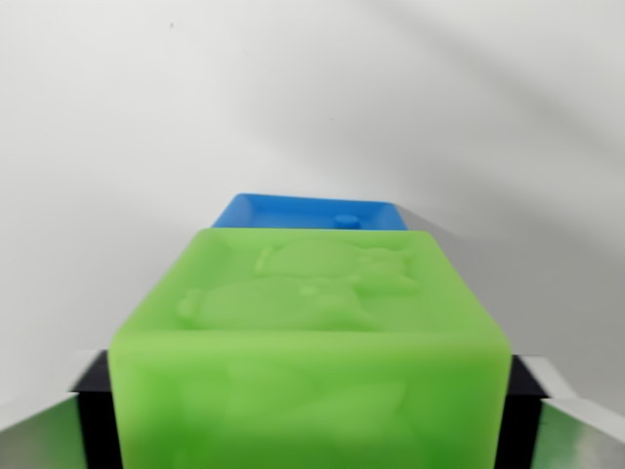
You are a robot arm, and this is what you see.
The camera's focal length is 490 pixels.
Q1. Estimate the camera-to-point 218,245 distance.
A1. 10.6 centimeters

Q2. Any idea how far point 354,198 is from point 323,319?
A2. 8.8 centimeters

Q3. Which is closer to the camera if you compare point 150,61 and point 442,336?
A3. point 442,336

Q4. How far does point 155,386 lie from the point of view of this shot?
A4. 7.3 centimeters

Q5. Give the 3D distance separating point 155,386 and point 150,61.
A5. 11.2 centimeters

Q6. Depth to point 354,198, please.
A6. 16.3 centimeters

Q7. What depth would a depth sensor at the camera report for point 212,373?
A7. 7.2 centimeters

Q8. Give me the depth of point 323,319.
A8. 7.9 centimeters

